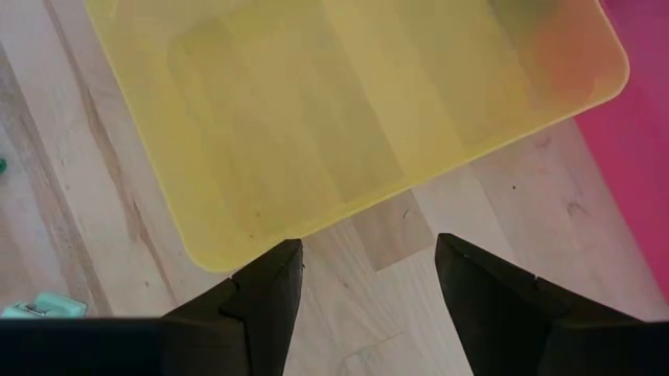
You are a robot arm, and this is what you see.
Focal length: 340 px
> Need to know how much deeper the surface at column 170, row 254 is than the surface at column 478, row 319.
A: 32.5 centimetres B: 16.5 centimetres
B
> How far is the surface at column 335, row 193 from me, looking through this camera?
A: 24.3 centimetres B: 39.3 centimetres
A
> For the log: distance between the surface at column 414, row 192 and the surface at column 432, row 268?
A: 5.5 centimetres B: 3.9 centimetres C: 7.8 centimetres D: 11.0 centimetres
A
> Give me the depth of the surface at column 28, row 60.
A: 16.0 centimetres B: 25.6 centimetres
B
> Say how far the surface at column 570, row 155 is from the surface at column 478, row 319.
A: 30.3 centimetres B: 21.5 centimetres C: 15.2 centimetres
B
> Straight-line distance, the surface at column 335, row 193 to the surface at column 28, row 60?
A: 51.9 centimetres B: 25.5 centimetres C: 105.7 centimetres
B
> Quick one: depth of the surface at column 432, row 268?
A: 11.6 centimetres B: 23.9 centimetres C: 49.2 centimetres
B
